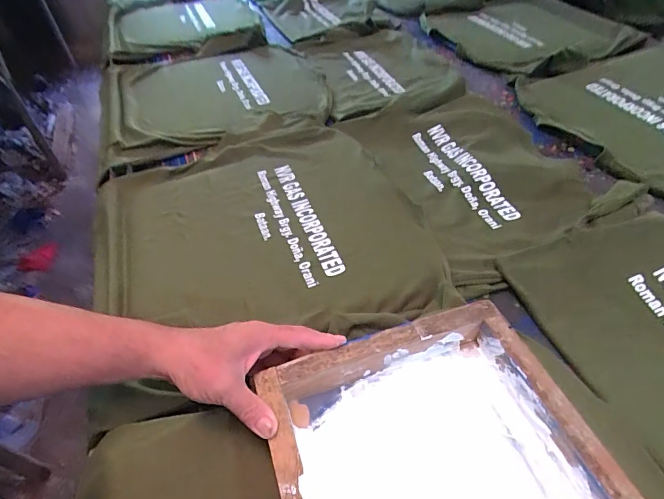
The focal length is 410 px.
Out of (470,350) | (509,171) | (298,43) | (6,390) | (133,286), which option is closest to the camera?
(6,390)

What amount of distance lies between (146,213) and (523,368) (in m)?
0.59

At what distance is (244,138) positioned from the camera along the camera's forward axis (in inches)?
30.72

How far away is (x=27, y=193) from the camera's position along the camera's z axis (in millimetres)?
2246

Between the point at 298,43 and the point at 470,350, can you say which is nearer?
the point at 470,350

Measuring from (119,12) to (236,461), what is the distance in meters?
1.57

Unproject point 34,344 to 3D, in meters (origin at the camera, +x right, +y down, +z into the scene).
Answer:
(-0.264, 0.084, 0.361)

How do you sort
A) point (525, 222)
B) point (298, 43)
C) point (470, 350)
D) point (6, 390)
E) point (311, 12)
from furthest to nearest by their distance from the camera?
1. point (311, 12)
2. point (298, 43)
3. point (525, 222)
4. point (470, 350)
5. point (6, 390)

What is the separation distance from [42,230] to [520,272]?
7.741ft

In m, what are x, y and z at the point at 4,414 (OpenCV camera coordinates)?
(-0.398, 0.200, 0.495)

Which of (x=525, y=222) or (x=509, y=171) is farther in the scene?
(x=509, y=171)

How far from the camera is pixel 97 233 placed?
0.66 meters

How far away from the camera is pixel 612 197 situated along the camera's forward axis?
1.865 feet

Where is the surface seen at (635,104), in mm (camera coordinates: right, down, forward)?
(590, -282, 791)

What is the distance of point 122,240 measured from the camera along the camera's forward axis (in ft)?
2.09

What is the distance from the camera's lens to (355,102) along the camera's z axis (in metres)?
0.87

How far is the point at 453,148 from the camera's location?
2.453 ft

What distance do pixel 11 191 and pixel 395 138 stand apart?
241.6 cm

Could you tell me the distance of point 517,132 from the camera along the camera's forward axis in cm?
74.2

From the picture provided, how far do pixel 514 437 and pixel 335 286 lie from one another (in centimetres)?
26.4

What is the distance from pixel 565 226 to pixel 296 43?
2.851ft

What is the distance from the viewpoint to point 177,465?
1.273 ft

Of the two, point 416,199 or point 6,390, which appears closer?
point 6,390
